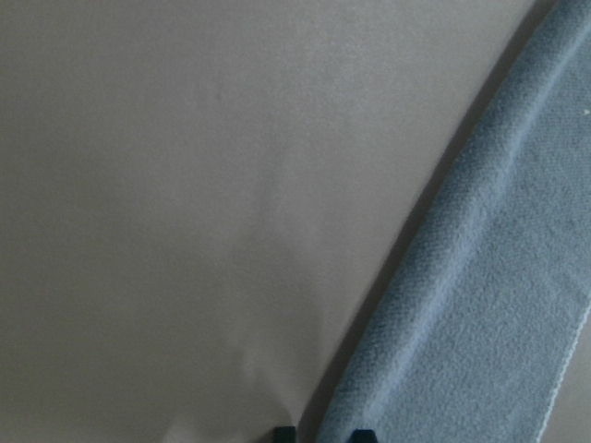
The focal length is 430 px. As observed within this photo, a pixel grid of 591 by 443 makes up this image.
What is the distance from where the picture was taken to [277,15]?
0.146m

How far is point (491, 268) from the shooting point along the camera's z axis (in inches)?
7.47

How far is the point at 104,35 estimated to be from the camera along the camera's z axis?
4.83 inches

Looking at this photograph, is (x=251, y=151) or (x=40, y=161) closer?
(x=40, y=161)

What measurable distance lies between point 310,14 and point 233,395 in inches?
5.33

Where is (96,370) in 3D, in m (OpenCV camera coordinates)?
(-0.059, 0.044, 0.126)

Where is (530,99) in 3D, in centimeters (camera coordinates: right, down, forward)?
(10.6, -5.6, 19.3)

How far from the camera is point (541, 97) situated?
19.6cm

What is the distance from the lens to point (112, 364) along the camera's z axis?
0.128 meters

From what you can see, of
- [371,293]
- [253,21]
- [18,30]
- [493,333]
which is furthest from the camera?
[493,333]

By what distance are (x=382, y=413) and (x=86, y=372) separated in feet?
0.354

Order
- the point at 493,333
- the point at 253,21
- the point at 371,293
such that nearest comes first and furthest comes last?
1. the point at 253,21
2. the point at 371,293
3. the point at 493,333

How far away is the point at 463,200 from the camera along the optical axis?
0.584 feet

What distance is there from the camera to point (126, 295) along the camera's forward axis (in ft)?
0.423

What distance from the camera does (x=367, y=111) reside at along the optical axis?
0.164 metres

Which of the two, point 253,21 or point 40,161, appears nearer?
point 40,161

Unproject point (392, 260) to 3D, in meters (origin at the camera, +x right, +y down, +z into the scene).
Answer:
(0.039, 0.015, 0.173)

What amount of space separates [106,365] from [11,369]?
0.079 ft

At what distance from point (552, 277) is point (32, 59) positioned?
0.231 m

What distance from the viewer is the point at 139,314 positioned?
0.430ft

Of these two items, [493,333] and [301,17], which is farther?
[493,333]

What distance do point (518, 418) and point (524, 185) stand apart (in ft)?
0.359

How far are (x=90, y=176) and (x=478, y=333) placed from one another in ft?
0.543
